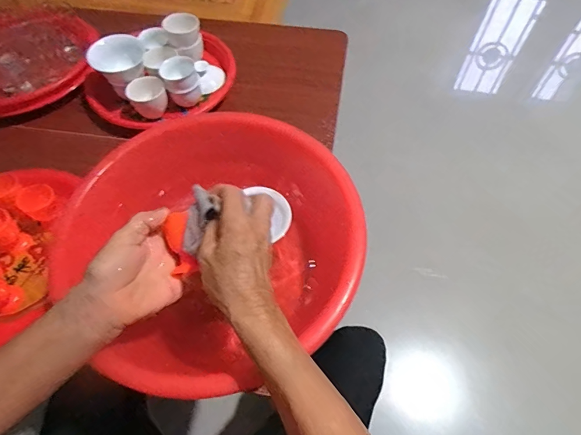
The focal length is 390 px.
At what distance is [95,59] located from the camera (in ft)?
2.015

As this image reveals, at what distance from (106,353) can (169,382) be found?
6.6 cm

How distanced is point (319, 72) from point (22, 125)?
1.663 ft

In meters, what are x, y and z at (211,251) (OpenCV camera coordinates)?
(-0.067, 0.029, 0.326)

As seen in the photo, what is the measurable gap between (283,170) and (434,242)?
70.33 inches

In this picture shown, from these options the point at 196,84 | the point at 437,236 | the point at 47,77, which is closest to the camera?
the point at 196,84

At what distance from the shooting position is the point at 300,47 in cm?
72.0

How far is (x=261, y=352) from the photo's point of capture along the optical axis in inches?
11.53

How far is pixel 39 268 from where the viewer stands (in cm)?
49.9

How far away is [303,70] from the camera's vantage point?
698mm

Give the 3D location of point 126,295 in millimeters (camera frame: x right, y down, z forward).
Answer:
(-140, 66, 327)

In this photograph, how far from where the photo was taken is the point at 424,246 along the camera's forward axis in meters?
2.123

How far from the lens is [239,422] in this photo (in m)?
0.903

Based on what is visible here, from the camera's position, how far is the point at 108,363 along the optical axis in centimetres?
33.8

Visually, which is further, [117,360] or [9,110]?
[9,110]

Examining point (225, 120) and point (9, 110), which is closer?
point (225, 120)

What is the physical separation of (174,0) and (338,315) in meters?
0.853

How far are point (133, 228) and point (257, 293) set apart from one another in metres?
0.139

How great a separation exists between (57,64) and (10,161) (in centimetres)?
18.6

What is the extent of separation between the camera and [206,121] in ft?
1.617

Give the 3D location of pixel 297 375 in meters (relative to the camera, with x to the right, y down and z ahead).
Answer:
(0.005, 0.117, 0.286)

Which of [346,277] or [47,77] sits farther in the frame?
[47,77]

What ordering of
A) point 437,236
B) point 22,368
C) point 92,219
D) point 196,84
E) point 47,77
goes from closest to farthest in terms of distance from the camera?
1. point 22,368
2. point 92,219
3. point 196,84
4. point 47,77
5. point 437,236
